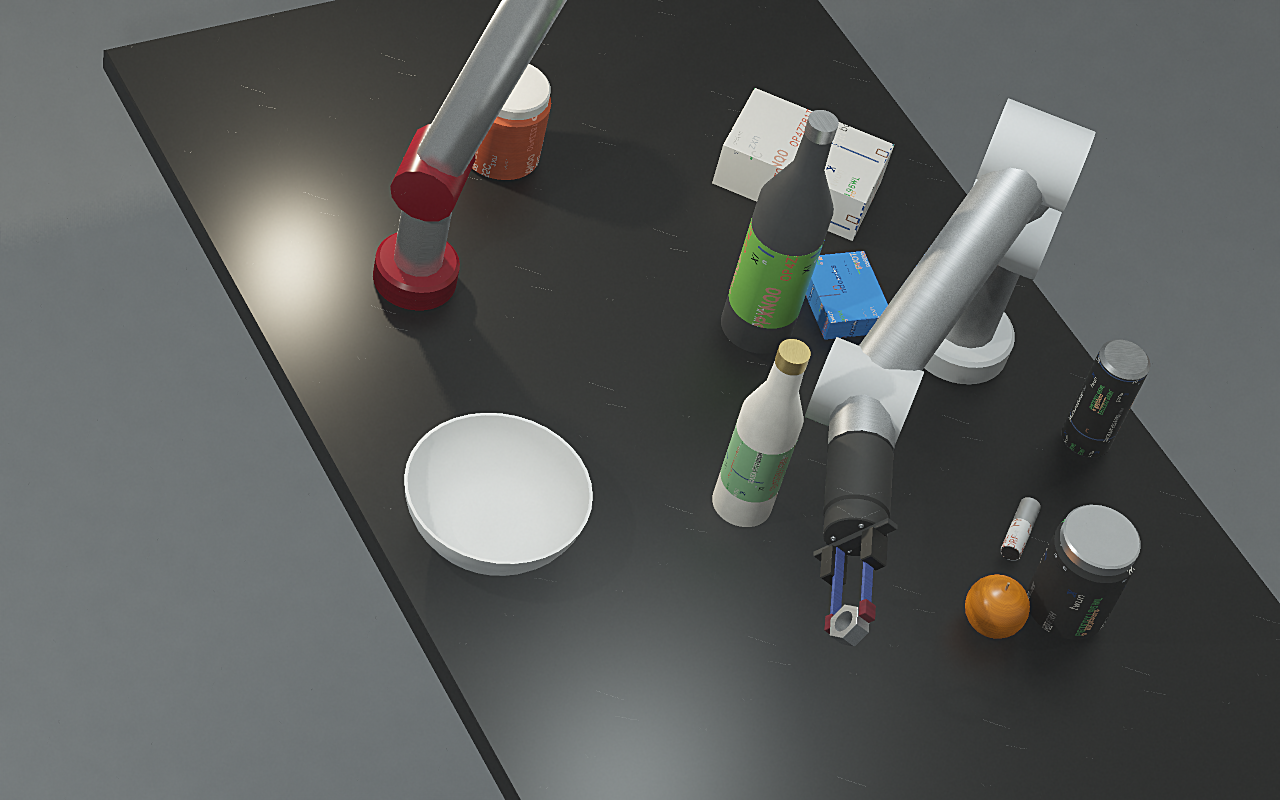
1. How far into the scene is the bowl at (497, 493), counting from the camera in feet? Reply in plain English.
I'd estimate 8.4 ft.
2. What distance is the box at (845, 295) from the camera at in feet? Reply in plain English.
I'd estimate 9.2 ft.
3. When you look at this picture and think about how far things are from the camera, which would you say is nearer, the surface at (1001, 25) or the surface at (807, 272)? Reply in plain English.
The surface at (807, 272), it seems.
4. Camera-to-bottle at (763, 441) range in feet? Reply in plain English.
8.2 ft.
5. Where along the depth axis is the surface at (962, 171), counting from the camera in feet? Reply in plain English.
Approximately 13.8 ft.
